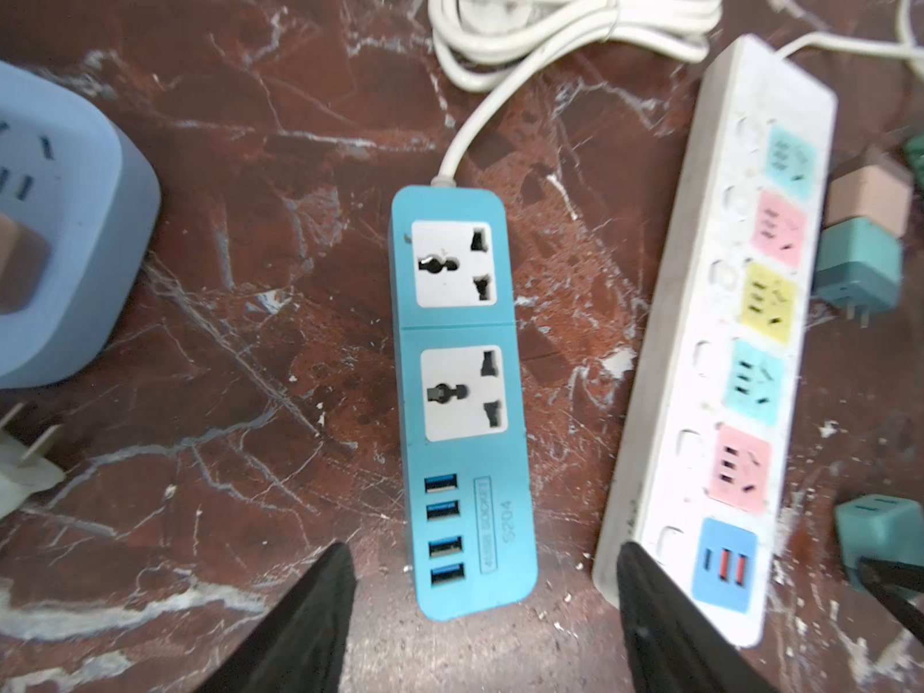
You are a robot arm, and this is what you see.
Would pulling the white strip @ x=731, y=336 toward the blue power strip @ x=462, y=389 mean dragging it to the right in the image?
No
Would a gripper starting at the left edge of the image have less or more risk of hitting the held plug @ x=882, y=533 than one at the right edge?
Less
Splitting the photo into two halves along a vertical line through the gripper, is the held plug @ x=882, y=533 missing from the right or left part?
Left
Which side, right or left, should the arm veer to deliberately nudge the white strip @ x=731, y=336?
Right
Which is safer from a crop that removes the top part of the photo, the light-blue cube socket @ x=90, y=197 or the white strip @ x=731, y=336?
The white strip
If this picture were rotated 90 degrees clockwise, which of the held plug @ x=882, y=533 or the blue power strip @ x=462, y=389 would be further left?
The held plug
